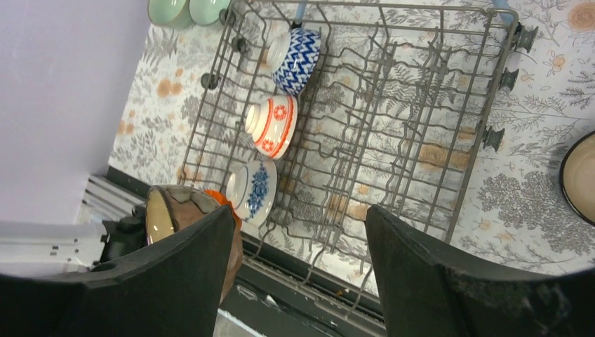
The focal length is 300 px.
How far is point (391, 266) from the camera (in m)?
0.10
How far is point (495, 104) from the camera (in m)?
0.43
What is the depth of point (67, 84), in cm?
69.6
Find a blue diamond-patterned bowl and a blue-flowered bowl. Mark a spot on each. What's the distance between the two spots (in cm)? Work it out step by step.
Blue diamond-patterned bowl: pixel (294, 49), depth: about 46.9 cm
Blue-flowered bowl: pixel (250, 189), depth: about 47.4 cm
Difference in the image plane: about 22.8 cm
Depth difference = 47.4 - 46.9 = 0.5 cm
Distance = sqrt(difference in the image plane^2 + depth difference^2) = sqrt(22.8^2 + 0.5^2) = 22.8 cm
